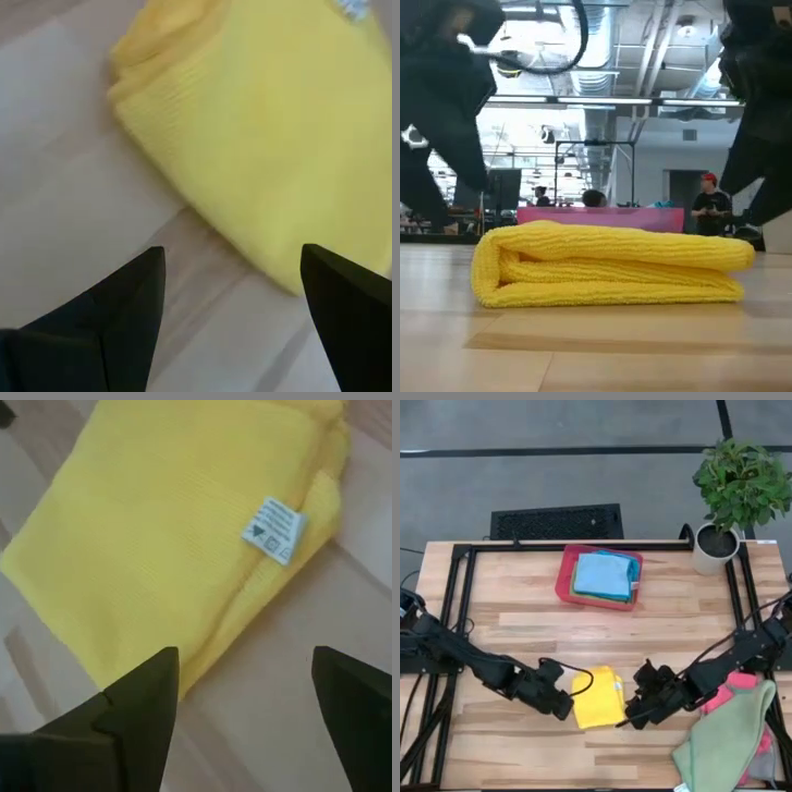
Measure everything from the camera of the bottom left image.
Where along the depth axis is the small white label located at (273, 527), counting from the camera? Answer: about 14.2 centimetres
Of point (244, 464) and point (22, 542), which is a longer way from the camera? Answer: point (22, 542)
Measure point (383, 468) to the small white label located at (273, 527), straight line. Answer: about 5.6 centimetres
Let me know the depth of point (343, 455). Answer: about 15.2 centimetres
